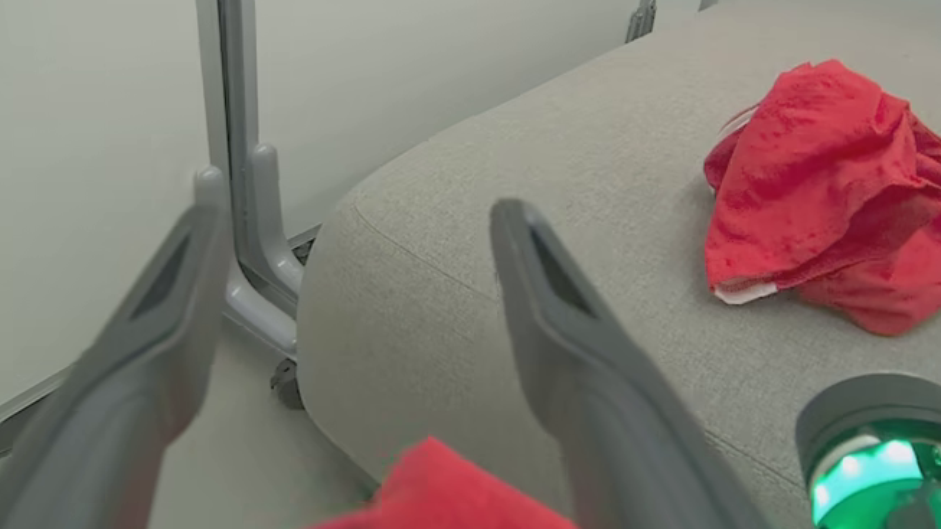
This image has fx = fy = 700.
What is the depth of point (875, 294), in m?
0.407
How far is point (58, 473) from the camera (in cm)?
6.4
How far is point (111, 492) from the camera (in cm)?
6.5
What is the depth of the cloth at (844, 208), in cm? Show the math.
Physical size ≈ 13.1 cm
Edges: (795, 288), (908, 107)
Size in the image = √((908 - 795)² + (288 - 107)²) = 213 px
Distance = focal length · physical size / size in the image = 700 · 13.1 / 213 = 43.1 cm
